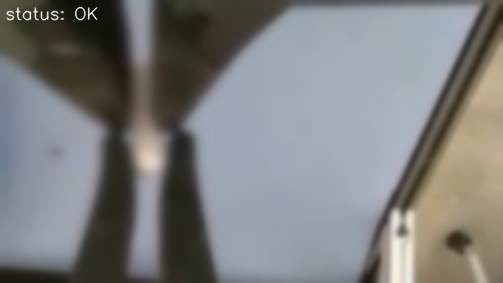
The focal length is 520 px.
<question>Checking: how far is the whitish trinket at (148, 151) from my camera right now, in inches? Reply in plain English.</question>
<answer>Its depth is about 4.1 inches.</answer>
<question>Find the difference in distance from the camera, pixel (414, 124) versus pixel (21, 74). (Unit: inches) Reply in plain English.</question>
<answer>Just about 2.5 inches.</answer>
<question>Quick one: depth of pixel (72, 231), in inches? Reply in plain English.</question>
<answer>The depth is 16.3 inches.</answer>
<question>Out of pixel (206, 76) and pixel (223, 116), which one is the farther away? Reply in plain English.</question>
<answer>That would be pixel (223, 116).</answer>
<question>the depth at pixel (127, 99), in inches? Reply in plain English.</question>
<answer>I'd say 3.7 inches.</answer>
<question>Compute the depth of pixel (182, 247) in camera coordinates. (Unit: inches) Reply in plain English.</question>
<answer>Its depth is about 3.9 inches.</answer>
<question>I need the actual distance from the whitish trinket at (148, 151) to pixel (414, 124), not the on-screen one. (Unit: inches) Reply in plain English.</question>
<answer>My estimate is 13.0 inches.</answer>
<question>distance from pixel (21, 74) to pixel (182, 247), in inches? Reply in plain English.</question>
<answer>That's roughly 11.3 inches.</answer>
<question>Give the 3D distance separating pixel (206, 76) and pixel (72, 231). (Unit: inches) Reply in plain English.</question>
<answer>Just about 14.7 inches.</answer>
